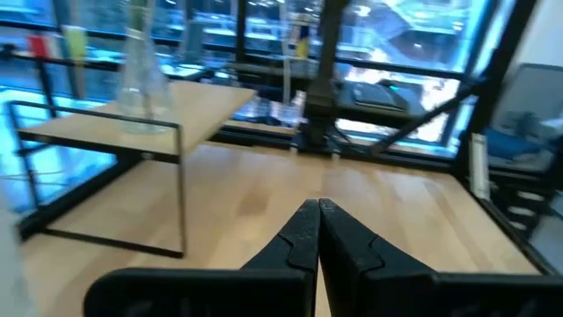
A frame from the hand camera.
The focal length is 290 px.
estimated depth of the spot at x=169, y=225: 43cm
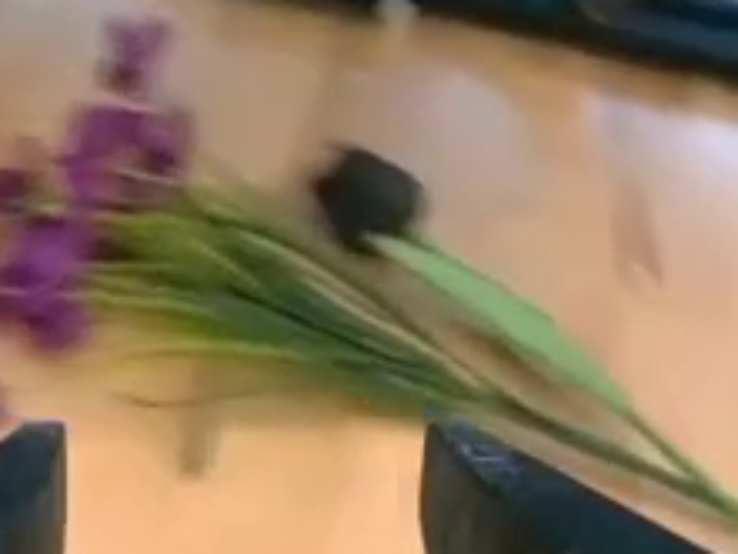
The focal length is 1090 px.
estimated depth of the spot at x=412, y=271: 41cm
